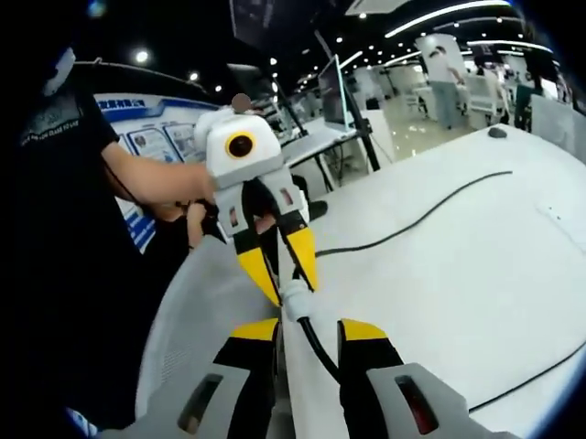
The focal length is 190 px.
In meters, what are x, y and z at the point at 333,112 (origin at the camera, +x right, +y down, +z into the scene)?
(0.109, -0.390, 0.571)

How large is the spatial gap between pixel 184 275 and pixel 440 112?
4111mm

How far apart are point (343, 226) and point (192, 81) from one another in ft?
12.499

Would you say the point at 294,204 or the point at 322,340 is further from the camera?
the point at 322,340

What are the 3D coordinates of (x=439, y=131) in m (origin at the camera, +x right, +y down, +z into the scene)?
(2.414, -1.694, 2.460)

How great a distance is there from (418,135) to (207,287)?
360.6 centimetres

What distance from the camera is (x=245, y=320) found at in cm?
30.7

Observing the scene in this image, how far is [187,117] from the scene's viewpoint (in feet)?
7.750

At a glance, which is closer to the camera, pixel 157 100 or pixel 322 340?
pixel 322 340

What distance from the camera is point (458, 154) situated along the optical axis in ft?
1.436

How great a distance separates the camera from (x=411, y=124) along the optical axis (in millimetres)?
3176

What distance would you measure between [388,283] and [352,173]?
7.236ft

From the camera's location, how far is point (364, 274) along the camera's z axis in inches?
12.03

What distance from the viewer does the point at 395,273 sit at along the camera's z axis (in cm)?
27.8

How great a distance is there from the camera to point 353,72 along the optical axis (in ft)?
12.318

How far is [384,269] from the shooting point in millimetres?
294

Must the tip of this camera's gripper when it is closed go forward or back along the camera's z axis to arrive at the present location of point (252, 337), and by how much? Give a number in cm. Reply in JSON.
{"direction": "back", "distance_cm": 4.3}

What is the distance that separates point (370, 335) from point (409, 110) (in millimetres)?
4973

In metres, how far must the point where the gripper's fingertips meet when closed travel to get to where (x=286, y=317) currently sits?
0.206

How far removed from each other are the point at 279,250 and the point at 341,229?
0.524 feet

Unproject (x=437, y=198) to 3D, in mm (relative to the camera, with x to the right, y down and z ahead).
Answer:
(301, -64, 352)

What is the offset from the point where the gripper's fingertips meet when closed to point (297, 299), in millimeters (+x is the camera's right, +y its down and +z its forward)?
(-7, -8, 13)

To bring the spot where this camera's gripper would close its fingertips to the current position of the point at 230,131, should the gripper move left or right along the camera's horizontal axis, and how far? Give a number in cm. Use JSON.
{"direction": "left", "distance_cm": 6.3}

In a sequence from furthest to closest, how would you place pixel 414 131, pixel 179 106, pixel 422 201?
pixel 414 131 → pixel 179 106 → pixel 422 201

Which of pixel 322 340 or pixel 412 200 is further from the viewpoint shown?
pixel 412 200

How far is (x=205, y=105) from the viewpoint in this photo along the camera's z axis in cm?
304.0

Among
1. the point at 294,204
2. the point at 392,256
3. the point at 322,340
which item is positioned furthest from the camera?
the point at 392,256
